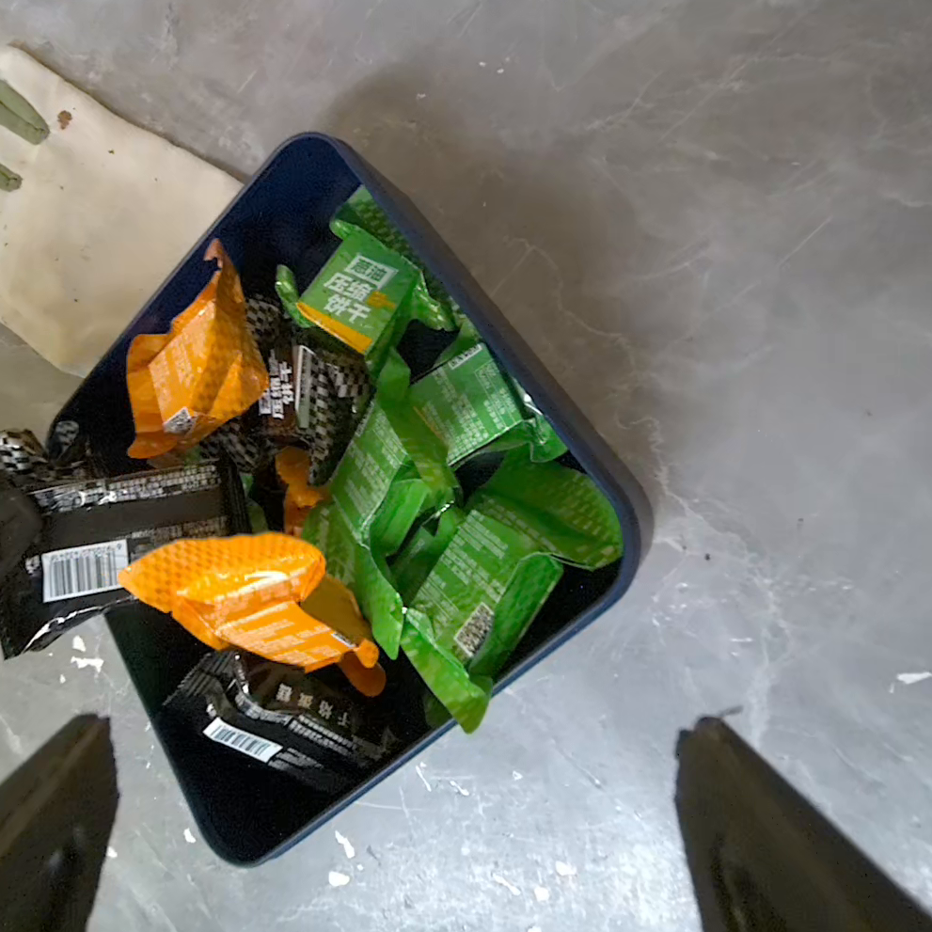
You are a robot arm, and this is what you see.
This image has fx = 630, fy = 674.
Scanning the image right to left, which of the green packet near (544,520) or the orange packet near (198,375) would the arm reach last?
The orange packet
Of two statements, 'the black packet near (255,704) is left of the centre' and 'the black packet near (255,704) is right of the centre', which is true, the second or the first?
The first
If the green packet near (544,520)'s image x-coordinate (increasing rightward) were mistakenly reported using the black packet near (255,704)'s, would the value be too large or too small?
Too small
After spinning the image half a turn, is the navy storage box near (255,811) on the right-hand side?
Yes
